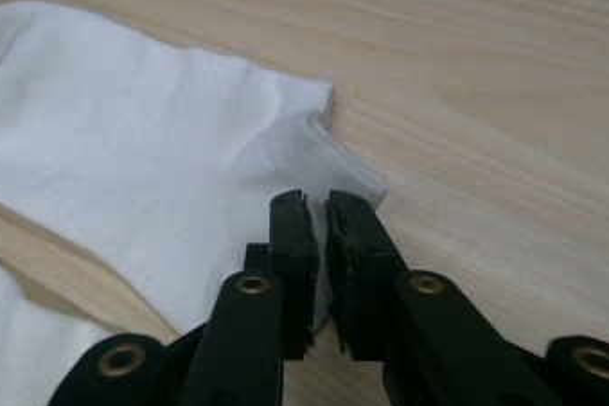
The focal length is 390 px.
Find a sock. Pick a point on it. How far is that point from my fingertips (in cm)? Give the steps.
Where the fingertips would meet: pixel (311, 229), depth: about 11.2 cm
Sock: pixel (135, 139), depth: about 12.5 cm
Forward = object depth - fingertip depth = 12.5 - 11.2 = 1.3 cm
Right of the fingertips: about -5.5 cm
Down from the fingertips: about -2.8 cm
Distance = sqrt(forward^2 + right^2 + down^2) = sqrt(1.3^2 + (-5.5)^2 + (-2.8)^2) = 6.3 cm
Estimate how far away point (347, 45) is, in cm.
14.9
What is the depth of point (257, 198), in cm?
10.3
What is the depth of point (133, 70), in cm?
13.9
